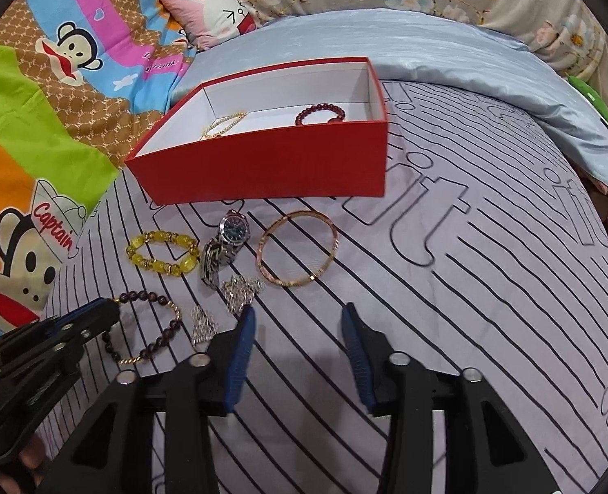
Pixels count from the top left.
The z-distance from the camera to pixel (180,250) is 0.195 meters.
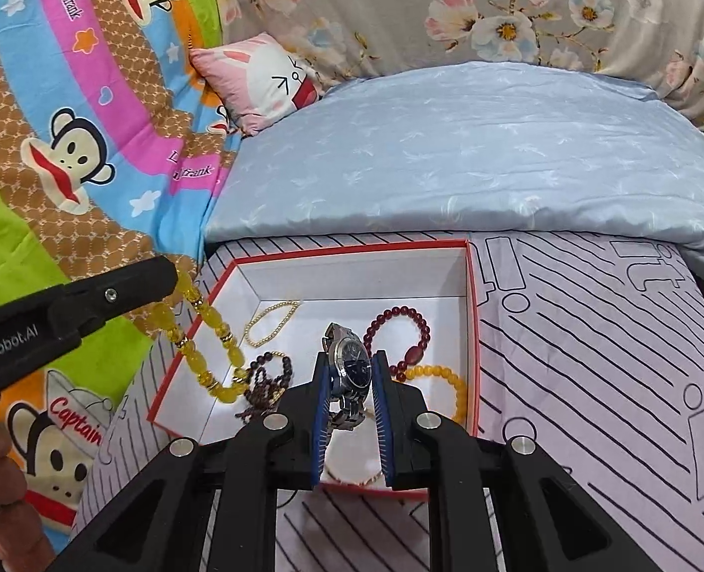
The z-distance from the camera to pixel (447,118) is 0.510 meters.
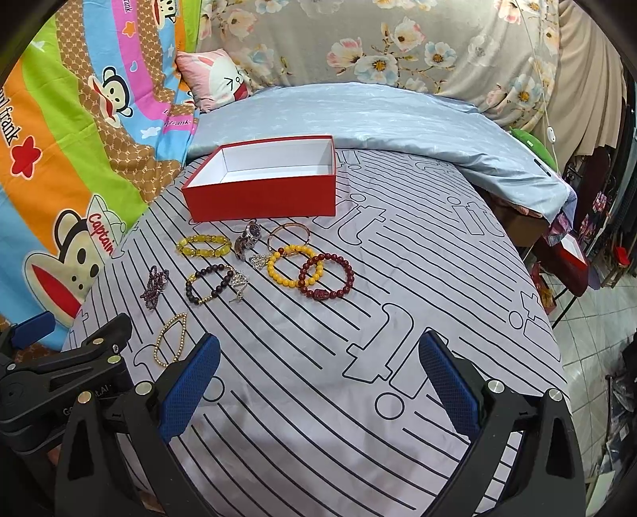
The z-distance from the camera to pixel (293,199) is 0.328 meters.
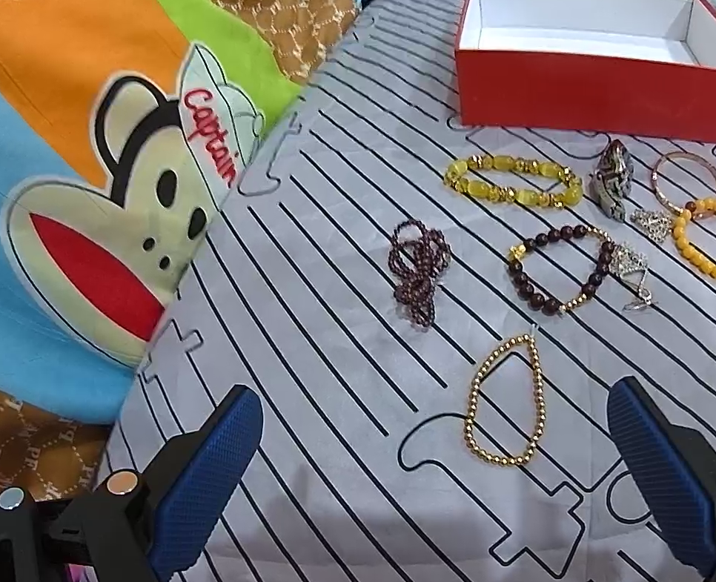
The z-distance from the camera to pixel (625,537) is 0.152 meters.
